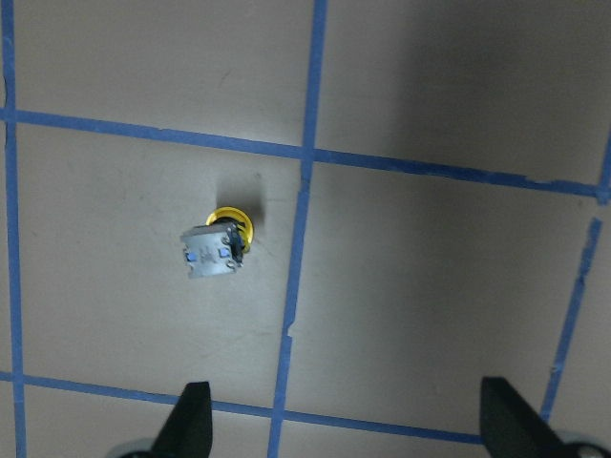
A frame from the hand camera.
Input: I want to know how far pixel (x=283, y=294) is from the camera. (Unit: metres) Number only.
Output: 0.360
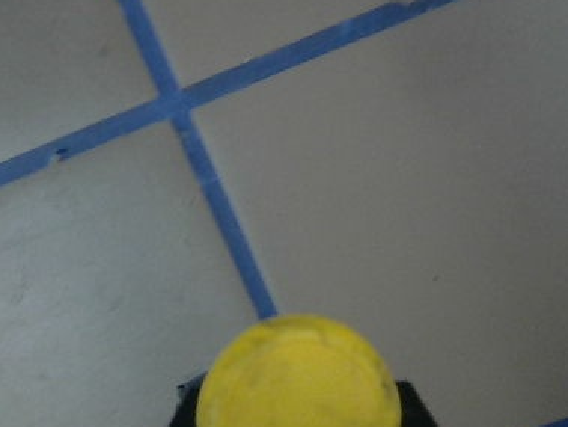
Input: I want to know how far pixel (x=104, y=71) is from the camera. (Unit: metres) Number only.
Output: 0.300
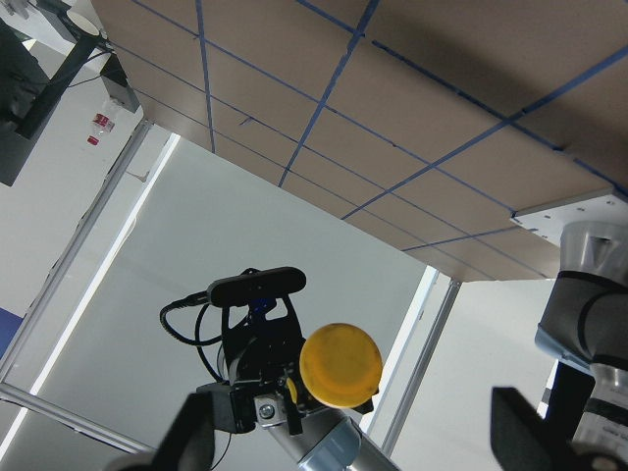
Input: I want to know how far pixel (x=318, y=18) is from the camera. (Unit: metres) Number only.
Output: 0.609
